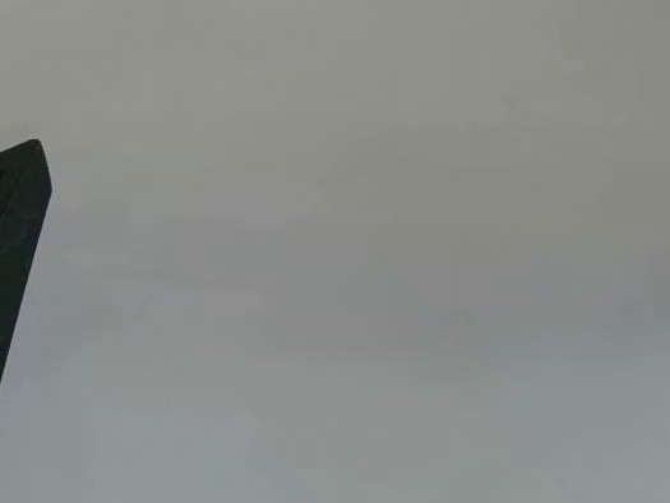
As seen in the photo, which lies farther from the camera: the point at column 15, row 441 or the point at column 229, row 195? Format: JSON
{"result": "point at column 229, row 195"}
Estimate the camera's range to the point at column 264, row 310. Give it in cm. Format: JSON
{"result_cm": 37.0}
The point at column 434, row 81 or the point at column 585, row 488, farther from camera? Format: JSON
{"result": "point at column 434, row 81"}
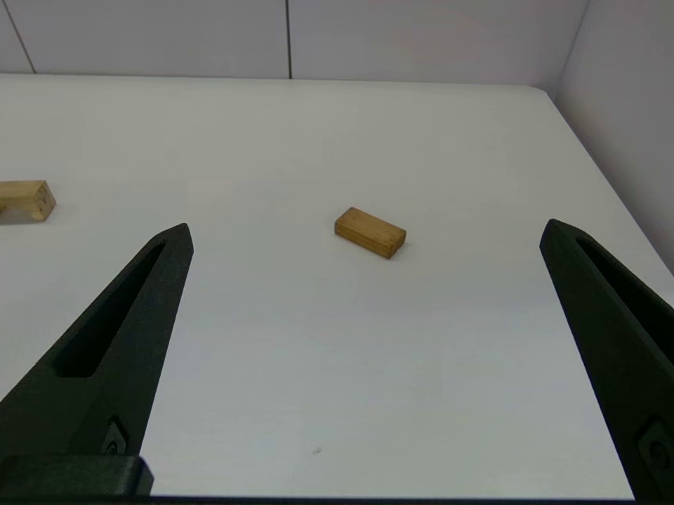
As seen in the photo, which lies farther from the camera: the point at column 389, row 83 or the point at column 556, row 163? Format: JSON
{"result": "point at column 389, row 83"}
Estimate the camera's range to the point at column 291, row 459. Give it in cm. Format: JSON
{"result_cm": 27.1}
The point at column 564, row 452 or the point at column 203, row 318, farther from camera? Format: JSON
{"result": "point at column 203, row 318"}
